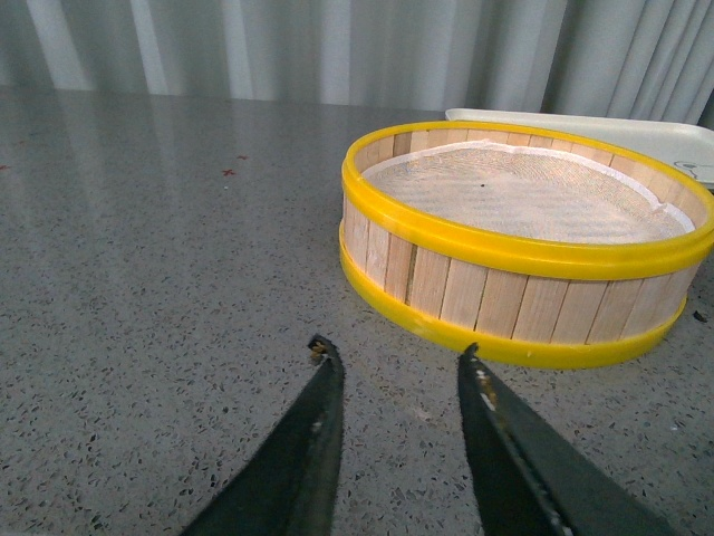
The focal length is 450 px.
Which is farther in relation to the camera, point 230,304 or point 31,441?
point 230,304

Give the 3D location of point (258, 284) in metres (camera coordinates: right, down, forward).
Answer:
(-0.059, 0.006, 0.266)

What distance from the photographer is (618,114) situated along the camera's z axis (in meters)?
0.701

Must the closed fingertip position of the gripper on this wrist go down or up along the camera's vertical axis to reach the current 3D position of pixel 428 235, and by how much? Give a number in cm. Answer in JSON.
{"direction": "up", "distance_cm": 3.9}

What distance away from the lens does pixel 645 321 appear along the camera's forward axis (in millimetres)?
214

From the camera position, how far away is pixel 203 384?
19.7cm

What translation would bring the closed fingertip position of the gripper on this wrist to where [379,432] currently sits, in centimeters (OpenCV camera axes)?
(0.1, 4.2, 7.8)

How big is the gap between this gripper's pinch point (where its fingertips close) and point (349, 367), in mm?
111

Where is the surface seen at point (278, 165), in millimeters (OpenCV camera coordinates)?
(-79, -110, 452)

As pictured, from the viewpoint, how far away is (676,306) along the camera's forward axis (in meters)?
0.228

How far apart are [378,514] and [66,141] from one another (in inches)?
20.76

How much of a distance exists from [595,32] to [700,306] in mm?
543

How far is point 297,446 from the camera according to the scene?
7.1 centimetres

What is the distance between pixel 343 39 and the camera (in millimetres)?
667

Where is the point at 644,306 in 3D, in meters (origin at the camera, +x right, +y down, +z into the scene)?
(0.134, 0.015, 0.206)

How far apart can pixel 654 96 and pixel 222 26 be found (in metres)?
0.672

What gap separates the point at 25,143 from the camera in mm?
476

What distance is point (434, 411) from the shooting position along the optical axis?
19.0cm

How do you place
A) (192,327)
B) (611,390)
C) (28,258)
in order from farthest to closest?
(28,258) > (192,327) > (611,390)

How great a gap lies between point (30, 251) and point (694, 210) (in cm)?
40.8

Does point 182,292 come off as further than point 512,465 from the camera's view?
Yes

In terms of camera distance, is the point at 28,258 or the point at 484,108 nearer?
the point at 28,258

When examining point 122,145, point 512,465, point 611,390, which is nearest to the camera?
point 512,465

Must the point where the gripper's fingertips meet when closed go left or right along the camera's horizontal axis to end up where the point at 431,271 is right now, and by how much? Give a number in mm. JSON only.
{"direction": "right", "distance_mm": 26}

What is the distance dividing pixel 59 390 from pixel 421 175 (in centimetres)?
27.3

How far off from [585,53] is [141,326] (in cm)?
72.6

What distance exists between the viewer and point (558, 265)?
0.610ft
